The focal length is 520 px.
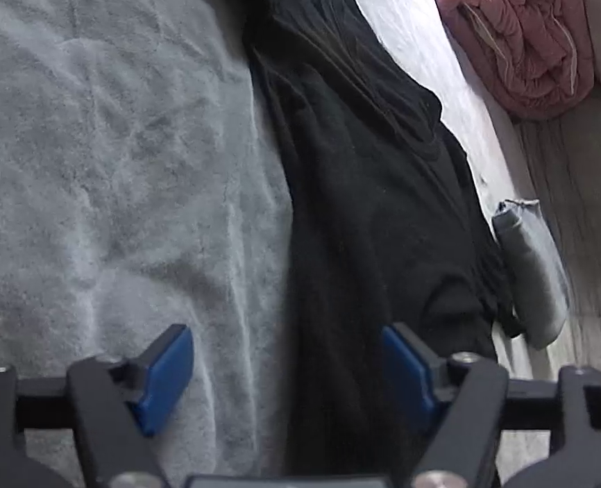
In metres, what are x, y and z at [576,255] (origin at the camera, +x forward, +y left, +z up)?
(1.048, -0.618, -0.034)

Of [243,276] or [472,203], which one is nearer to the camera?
[243,276]

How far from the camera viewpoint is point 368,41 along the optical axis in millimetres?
450

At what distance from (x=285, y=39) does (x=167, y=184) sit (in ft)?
0.484

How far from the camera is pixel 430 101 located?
0.550m

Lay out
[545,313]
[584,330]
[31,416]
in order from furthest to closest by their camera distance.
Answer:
1. [584,330]
2. [545,313]
3. [31,416]

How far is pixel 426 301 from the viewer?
0.354 meters

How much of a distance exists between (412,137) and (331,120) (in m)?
0.167

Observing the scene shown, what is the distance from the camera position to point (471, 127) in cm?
74.1

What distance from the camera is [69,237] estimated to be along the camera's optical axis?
5.68 inches

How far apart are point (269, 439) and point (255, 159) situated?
0.126 m

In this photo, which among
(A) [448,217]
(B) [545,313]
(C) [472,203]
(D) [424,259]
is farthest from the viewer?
(B) [545,313]

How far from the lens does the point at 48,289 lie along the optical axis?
13.4 cm

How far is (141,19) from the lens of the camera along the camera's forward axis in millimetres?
197

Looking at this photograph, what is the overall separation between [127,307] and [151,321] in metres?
0.010

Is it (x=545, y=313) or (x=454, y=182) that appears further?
(x=545, y=313)

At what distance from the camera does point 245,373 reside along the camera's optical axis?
0.192m

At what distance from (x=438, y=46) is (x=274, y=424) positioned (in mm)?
703

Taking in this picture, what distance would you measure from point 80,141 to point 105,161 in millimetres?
12

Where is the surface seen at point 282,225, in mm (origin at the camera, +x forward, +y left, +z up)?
(244, 8, 9)

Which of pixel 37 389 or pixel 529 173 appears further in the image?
pixel 529 173

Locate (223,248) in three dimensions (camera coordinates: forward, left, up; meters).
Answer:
(0.204, 0.030, -0.002)

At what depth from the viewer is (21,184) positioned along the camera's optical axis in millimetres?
135
